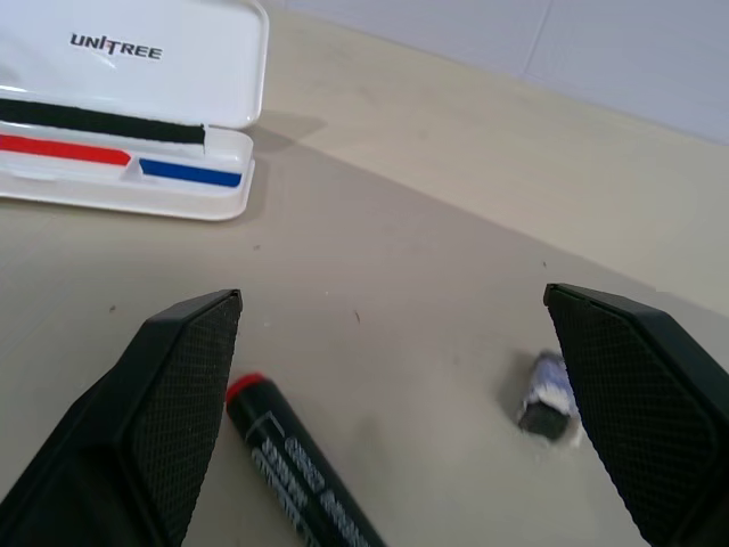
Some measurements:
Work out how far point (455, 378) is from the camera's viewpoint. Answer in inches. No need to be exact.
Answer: 8 inches
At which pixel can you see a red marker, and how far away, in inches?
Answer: (299, 472), 5 inches
